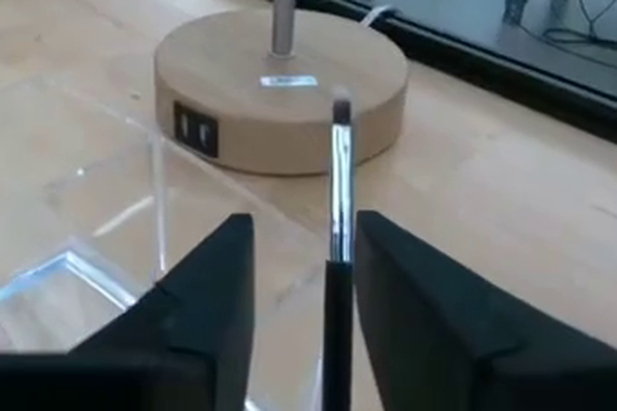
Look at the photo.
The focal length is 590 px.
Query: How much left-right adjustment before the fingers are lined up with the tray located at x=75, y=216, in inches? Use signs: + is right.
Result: -3.4
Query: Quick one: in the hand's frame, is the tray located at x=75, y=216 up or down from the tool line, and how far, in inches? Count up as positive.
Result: -2.7
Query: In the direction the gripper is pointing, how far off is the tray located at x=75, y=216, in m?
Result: 0.136
